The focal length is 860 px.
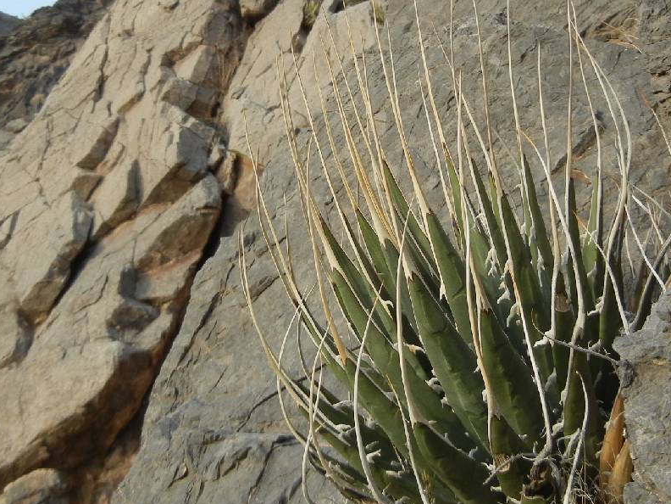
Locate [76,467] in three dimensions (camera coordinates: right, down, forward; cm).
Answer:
(-193, 160, 655)

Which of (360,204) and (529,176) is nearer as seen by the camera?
(529,176)

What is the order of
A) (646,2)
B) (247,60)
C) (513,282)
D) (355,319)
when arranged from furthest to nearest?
(247,60)
(646,2)
(355,319)
(513,282)

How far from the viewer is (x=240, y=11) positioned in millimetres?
9396

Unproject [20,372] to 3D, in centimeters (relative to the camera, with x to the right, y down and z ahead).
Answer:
(-249, 95, 689)

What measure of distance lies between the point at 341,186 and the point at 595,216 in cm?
274

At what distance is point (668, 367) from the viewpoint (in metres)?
2.10

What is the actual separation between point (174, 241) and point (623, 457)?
5.26 metres

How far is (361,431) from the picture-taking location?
9.04 ft

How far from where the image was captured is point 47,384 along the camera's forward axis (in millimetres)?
6650

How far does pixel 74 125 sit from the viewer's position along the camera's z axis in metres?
8.98

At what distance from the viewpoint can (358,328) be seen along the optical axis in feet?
9.35

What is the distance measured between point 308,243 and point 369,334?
2758 millimetres

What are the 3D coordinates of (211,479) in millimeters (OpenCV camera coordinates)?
(-625, 1138, 4436)

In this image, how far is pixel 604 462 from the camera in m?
2.40

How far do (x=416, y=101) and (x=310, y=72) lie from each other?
7.19 feet

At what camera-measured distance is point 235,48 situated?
9035mm

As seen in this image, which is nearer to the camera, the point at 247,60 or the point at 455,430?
the point at 455,430

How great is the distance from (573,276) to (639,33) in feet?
6.81

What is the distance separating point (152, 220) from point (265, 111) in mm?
1427

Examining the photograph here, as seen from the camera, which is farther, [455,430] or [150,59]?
[150,59]

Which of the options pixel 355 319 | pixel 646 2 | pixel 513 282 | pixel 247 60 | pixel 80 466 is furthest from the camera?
pixel 247 60

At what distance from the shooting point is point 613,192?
398 centimetres
